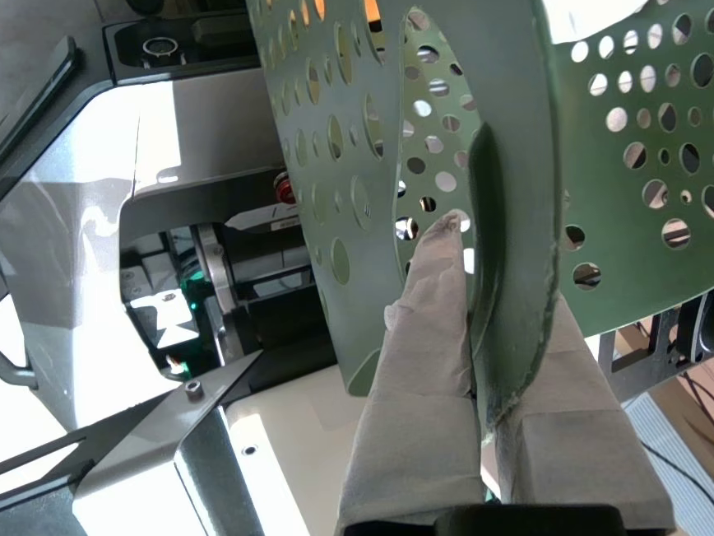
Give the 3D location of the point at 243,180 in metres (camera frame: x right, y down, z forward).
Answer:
(-0.094, -0.073, 0.468)

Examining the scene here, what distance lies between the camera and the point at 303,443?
44.3 centimetres

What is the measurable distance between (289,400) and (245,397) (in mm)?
35

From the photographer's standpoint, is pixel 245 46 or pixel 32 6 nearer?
pixel 245 46

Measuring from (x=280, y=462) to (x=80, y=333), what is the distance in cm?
24.3

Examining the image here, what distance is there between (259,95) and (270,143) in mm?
48

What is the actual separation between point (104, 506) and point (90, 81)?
0.304 meters

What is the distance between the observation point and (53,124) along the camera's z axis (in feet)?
1.218

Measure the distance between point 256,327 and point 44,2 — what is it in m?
0.397

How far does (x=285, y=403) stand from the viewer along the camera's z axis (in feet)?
1.486

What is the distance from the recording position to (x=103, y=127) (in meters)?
0.381

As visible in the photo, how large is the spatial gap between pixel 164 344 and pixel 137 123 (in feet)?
1.066

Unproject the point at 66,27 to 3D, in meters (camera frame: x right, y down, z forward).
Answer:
(-0.296, -0.247, 0.595)

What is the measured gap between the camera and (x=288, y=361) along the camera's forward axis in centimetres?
45.9

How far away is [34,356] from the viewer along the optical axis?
1.850 ft

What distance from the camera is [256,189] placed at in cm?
47.8

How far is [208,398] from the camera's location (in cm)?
44.6

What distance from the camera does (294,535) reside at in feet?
1.424

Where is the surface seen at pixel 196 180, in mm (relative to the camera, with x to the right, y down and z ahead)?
(-127, -70, 449)
